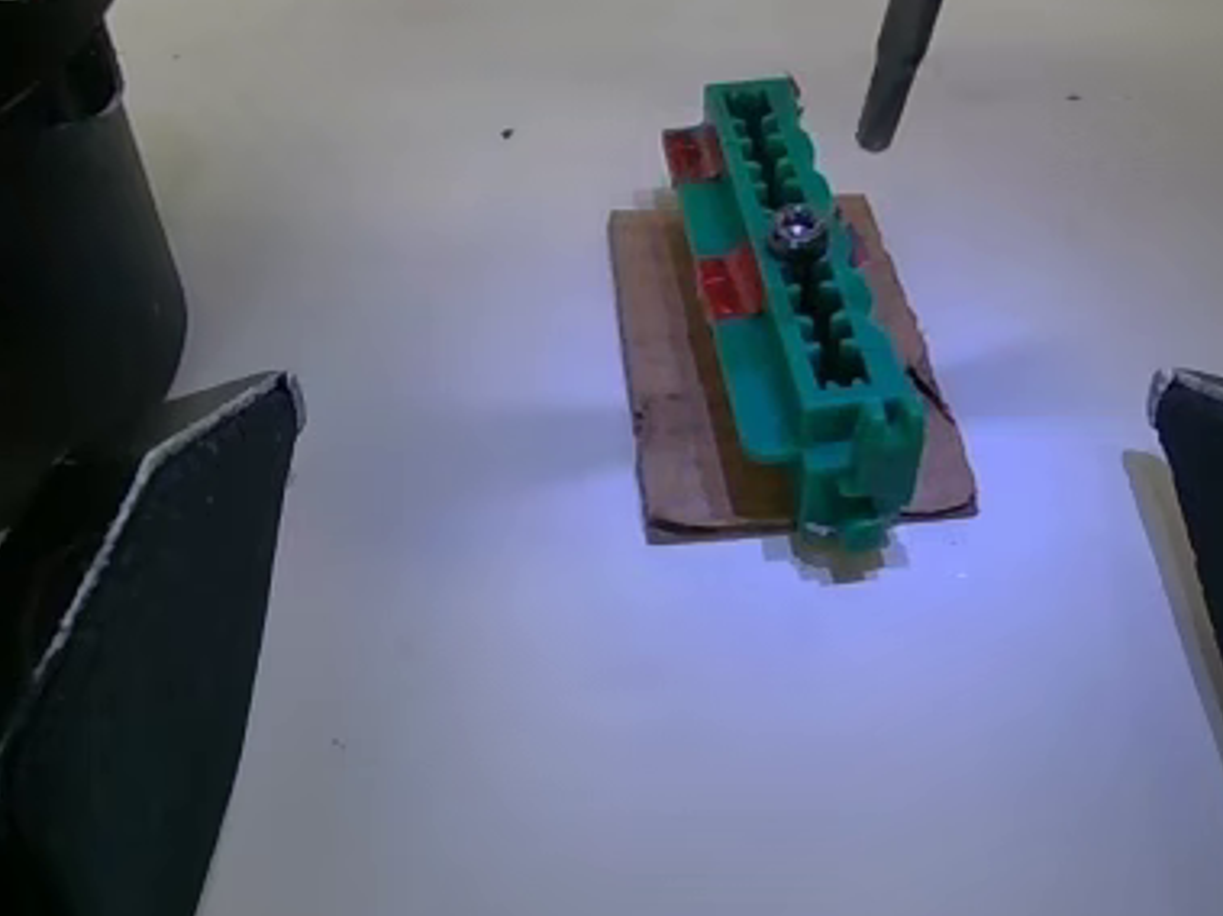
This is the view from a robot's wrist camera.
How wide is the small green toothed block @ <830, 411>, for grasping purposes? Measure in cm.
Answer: 1.3 centimeters.
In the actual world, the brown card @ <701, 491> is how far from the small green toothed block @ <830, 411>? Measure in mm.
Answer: 16 millimeters.
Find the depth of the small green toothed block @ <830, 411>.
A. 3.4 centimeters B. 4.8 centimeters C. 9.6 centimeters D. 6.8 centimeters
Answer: C
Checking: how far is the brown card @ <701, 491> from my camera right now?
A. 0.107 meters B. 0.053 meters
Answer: A
